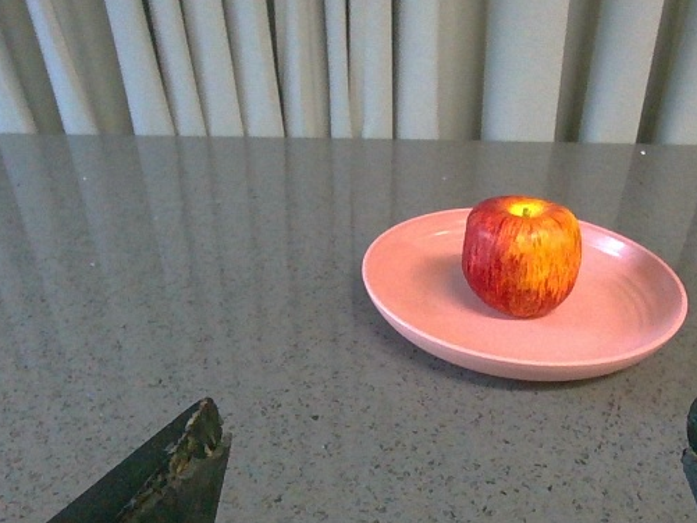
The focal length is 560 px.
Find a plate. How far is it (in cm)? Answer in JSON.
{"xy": [625, 308], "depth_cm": 34.0}
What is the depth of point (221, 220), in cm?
47.6
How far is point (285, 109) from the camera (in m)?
0.72
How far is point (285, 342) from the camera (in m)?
0.32
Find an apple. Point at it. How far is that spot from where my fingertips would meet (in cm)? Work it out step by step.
Where the fingertips would meet: pixel (443, 405), depth ≈ 10.2 cm
Apple: pixel (521, 260), depth ≈ 29.3 cm
Forward = object depth - fingertip depth = 29.3 - 10.2 = 19.1 cm
Right of the fingertips ≈ 5.8 cm
Down from the fingertips ≈ -3.6 cm
Distance = √(forward² + right² + down²) = √(19.1² + 5.8² + (-3.6)²) = 20.3 cm
